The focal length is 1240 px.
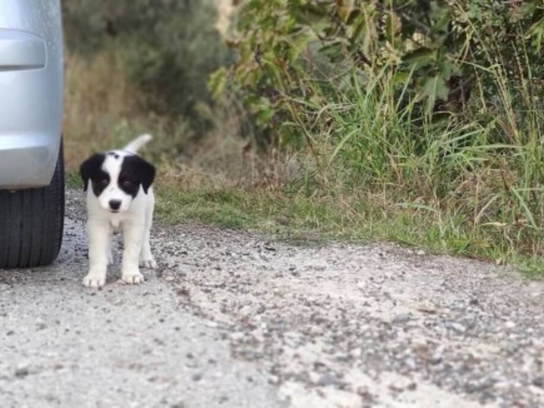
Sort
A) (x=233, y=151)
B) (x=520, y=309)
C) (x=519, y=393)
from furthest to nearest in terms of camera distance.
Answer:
(x=233, y=151), (x=520, y=309), (x=519, y=393)

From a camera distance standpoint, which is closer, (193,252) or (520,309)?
(520,309)

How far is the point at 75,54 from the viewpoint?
515 inches

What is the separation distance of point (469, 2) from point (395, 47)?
0.54 meters

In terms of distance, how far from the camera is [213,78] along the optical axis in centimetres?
777

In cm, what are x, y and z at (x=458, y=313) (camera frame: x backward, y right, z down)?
(-427, 64, 38)

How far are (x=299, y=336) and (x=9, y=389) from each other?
3.10 feet

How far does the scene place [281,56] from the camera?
7172 mm

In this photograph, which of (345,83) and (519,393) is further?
(345,83)

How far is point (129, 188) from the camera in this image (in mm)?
4583

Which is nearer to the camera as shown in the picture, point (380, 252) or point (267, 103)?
point (380, 252)

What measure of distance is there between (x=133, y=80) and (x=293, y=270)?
8.31 meters

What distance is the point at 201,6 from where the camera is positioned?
13.1 metres

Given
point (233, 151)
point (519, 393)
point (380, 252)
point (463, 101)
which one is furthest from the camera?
point (233, 151)

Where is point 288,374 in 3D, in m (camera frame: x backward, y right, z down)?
(-3.67, 0.05, 0.50)

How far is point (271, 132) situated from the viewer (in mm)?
8313

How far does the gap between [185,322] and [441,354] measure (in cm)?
86

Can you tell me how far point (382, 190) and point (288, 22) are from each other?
1.55m

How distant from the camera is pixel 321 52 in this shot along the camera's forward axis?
6.94 metres

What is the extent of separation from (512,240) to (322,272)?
2.91 feet

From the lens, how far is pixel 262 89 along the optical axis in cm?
769

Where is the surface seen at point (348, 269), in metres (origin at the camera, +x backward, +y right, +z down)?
(-4.88, 0.30, 0.26)

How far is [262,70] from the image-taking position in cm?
737
